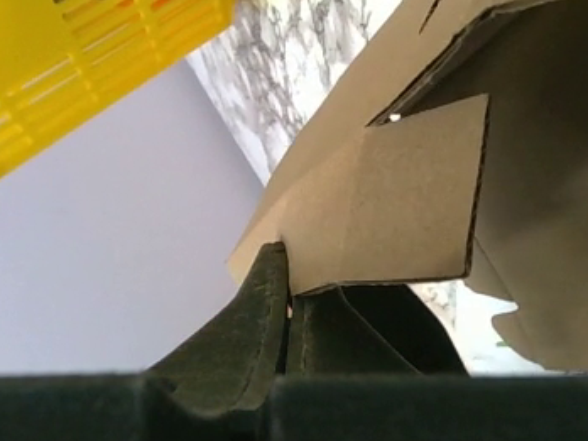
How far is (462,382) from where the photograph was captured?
3.4 centimetres

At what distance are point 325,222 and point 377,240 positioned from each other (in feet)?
0.064

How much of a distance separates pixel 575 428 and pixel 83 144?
883 millimetres

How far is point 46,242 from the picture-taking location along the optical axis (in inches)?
32.46

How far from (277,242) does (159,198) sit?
0.713m

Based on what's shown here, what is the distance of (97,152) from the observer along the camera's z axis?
85.8 centimetres

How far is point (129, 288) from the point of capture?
31.83 inches

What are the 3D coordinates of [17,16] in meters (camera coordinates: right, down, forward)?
(-0.146, -0.109, 0.351)

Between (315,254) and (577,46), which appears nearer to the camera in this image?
(315,254)

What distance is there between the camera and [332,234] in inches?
4.41

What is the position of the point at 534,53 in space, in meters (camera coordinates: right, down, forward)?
(0.062, -0.043, 0.165)

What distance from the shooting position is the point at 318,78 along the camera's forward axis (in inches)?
15.24

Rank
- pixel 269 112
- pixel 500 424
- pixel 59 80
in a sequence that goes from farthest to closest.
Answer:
pixel 269 112 → pixel 59 80 → pixel 500 424

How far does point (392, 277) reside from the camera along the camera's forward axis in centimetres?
9.2

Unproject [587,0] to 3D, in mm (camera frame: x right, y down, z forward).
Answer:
(66, -49, 142)

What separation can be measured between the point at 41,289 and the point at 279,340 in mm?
776

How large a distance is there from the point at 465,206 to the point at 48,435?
6.3cm

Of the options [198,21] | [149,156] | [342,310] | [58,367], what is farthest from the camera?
[149,156]

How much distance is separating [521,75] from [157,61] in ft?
1.054

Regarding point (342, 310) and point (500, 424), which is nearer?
point (500, 424)

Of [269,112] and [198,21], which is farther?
[269,112]

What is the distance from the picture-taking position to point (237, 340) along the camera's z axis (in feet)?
0.306

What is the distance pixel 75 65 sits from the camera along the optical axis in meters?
0.405
